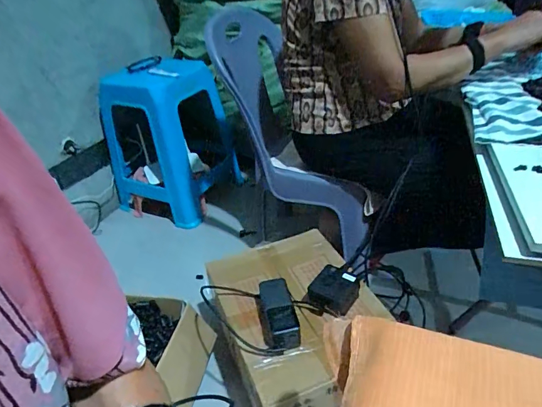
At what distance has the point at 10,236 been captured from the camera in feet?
0.704

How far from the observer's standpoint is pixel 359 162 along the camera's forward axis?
0.910m

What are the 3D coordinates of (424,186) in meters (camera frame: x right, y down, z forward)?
(0.322, -0.036, 0.836)

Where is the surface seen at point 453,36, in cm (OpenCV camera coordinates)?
(47.3, -43.1, 103.0)

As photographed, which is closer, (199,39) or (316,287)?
(316,287)

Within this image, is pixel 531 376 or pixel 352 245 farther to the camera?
pixel 352 245

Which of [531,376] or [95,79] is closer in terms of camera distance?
[531,376]

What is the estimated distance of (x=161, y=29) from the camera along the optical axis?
1.357 m

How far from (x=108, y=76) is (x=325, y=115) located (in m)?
0.763

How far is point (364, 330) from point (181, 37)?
46.20 inches

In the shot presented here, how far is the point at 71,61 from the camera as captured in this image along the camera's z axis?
1.242 m

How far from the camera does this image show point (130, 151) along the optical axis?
133.9 centimetres

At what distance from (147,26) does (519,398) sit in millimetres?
1271

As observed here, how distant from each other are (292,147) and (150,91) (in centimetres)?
47.0

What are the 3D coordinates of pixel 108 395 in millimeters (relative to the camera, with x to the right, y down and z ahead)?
(-120, 141, 294)

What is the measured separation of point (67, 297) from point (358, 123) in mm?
689

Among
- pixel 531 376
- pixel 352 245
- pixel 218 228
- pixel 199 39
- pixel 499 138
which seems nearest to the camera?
pixel 531 376

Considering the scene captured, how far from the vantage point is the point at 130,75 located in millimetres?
1207

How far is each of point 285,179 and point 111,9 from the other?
2.397ft

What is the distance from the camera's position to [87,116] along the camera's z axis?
51.77 inches

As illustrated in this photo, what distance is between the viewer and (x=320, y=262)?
0.833 metres

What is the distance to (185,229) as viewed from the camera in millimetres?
1373

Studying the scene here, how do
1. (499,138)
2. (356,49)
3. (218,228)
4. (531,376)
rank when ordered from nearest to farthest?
(531,376) < (499,138) < (356,49) < (218,228)
